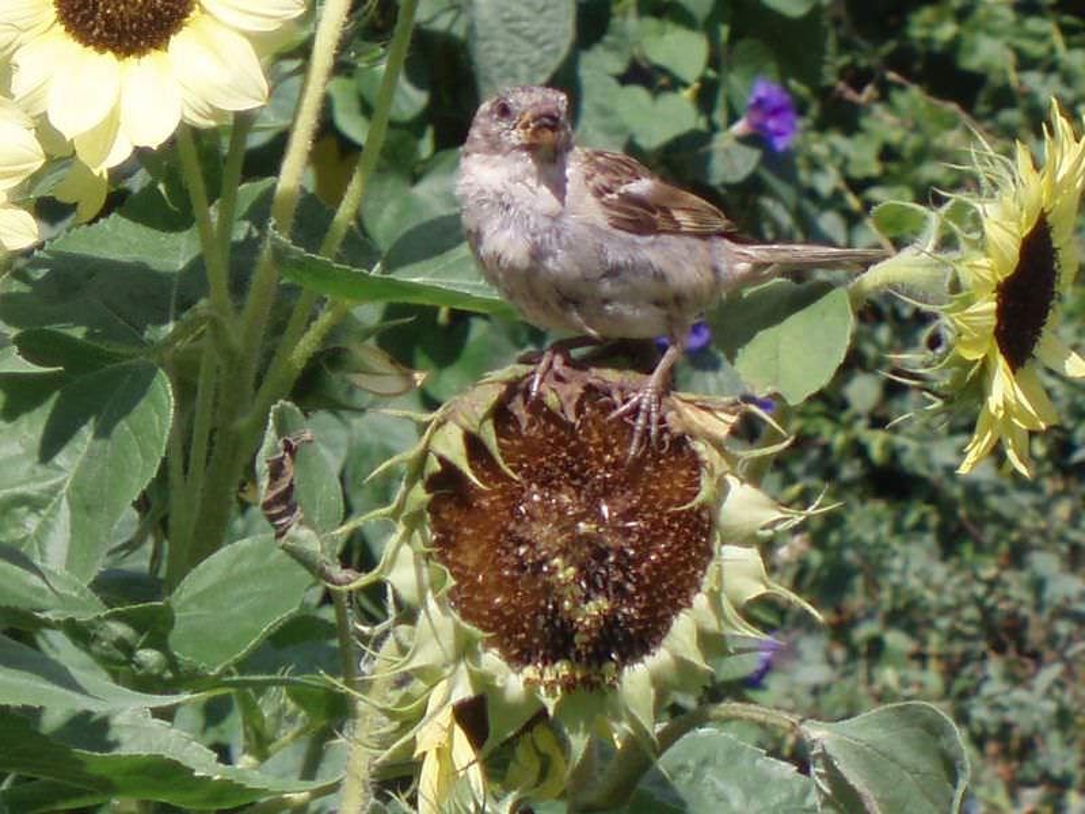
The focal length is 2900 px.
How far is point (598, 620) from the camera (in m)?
0.727
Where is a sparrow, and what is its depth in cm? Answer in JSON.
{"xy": [602, 236], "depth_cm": 98.2}
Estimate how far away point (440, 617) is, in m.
0.723
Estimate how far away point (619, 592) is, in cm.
73.0
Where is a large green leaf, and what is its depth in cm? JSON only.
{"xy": [404, 273], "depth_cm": 89.5}
